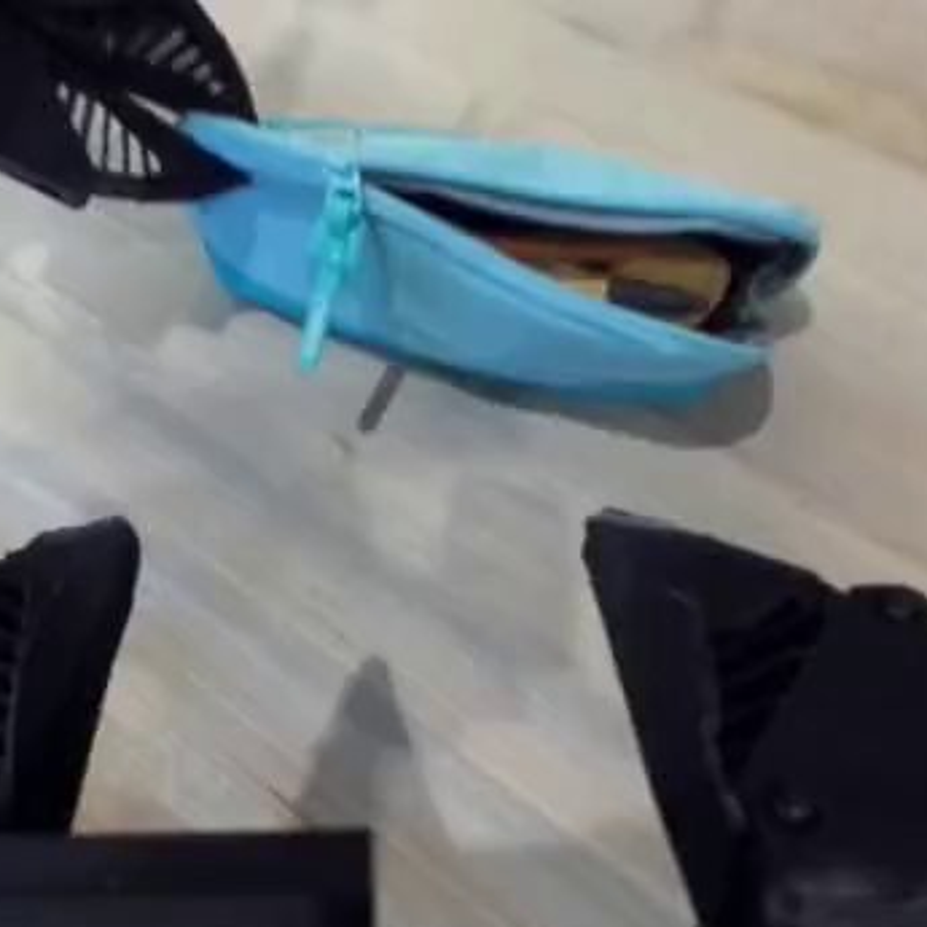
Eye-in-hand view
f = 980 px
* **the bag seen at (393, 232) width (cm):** 8.3
